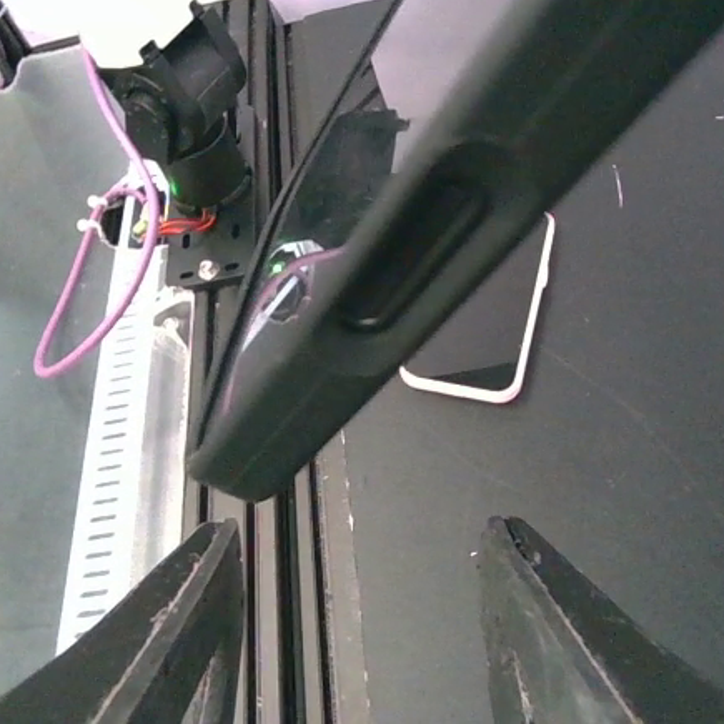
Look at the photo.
The vertical direction in the image that takes the gripper toward the black phone case at <624, 0> is up.
Decreasing the gripper's distance from the black phone case at <624, 0> requires a lateral move to the right.
